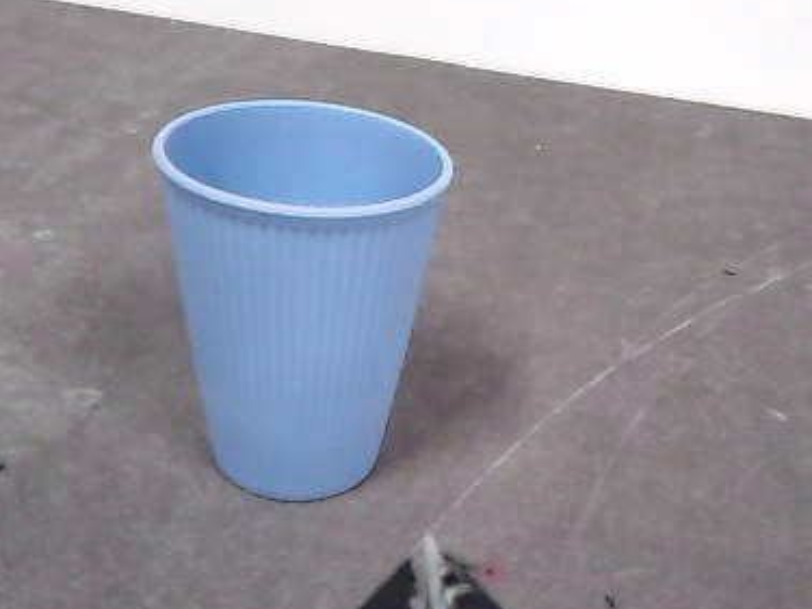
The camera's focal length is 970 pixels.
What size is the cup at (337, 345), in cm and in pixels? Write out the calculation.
Real size: about 12.4 cm
Opposite edges: (291, 99), (363, 481)
Size in pixels = sqrt((363 - 291)^2 + (481 - 99)^2) = 389 px
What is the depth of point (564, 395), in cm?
38.0
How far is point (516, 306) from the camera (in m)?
0.433
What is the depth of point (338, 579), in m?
0.287
